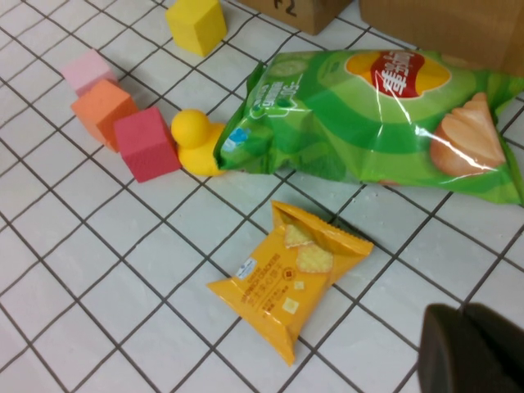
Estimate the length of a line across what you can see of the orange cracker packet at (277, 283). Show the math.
Real size ≈ 7.6 cm
Edges: (250, 323), (322, 221)
Size in the image = √((322 − 250)² + (323 − 221)²) = 125 px
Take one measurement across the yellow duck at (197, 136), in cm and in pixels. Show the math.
Real size ≈ 4.6 cm
Edges: (197, 110), (197, 174)
Size in the image = 174 − 110 = 64 px
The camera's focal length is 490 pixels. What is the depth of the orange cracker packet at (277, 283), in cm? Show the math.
Depth = focal length × real size / size in the image = 490 × 7.6 / 125 = 29.8 cm
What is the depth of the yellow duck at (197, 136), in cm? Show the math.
Depth = focal length × real size / size in the image = 490 × 4.6 / 64 = 35.2 cm
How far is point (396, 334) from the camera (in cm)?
28.7
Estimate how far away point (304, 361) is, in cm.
28.7
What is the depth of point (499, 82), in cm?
31.8
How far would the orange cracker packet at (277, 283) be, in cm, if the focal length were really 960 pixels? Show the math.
Depth = focal length × real size / size in the image = 960 × 7.6 / 125 = 58.4 cm
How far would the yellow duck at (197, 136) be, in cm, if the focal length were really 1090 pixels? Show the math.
Depth = focal length × real size / size in the image = 1090 × 4.6 / 64 = 78.3 cm
